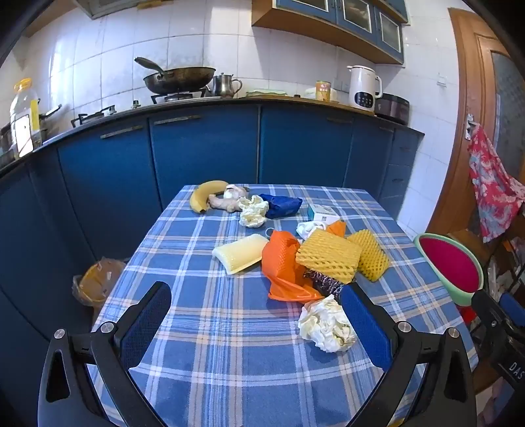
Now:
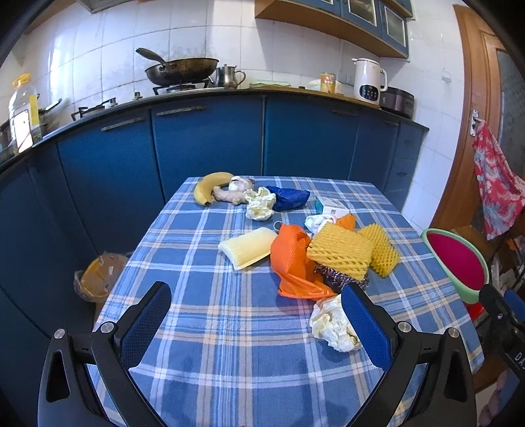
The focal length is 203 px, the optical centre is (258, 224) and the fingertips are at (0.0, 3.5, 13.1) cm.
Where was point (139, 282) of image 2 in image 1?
[137, 286]
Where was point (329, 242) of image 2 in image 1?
[318, 248]
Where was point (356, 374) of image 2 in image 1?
[344, 375]
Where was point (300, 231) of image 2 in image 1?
[291, 237]
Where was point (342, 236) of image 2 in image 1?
[331, 242]
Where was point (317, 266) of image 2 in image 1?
[306, 271]
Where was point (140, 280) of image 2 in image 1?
[138, 284]
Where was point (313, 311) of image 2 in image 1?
[301, 313]
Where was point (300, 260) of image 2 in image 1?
[290, 265]
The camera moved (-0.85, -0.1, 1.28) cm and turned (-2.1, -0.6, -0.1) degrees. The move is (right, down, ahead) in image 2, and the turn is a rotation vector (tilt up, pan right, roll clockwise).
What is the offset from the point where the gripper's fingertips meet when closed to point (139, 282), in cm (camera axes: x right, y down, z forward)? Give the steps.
Same point in image 1: (137, 286)
Lens distortion: too large to triangulate
Depth ≈ 23.9 cm
Right of the camera ≈ -16.5 cm
Down from the camera ≈ 8.1 cm
From the fingertips = (right, down, depth) − fingertips = (-16.5, 8.1, 23.9) − (0.0, 3.5, 13.1) = (-16.5, 4.6, 10.8) cm
If I closed now, would that point be between the fingertips? no
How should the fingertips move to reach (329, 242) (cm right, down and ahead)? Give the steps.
Same point in image 1: (318, 248)
Lens distortion: small
Without the rotation = (318, 248) rotated by (2.1, 0.6, 0.1) degrees = (320, 241)
Parallax in x = 320 − 329 = -9 px, too small to triangulate
Depth ≈ 23.6 cm
Right of the camera ≈ 8.7 cm
Down from the camera ≈ 2.3 cm
From the fingertips = (right, down, depth) − fingertips = (8.7, 2.3, 23.6) − (0.0, 3.5, 13.1) = (8.7, -1.2, 10.5) cm
If I closed now, would that point be between the fingertips? no
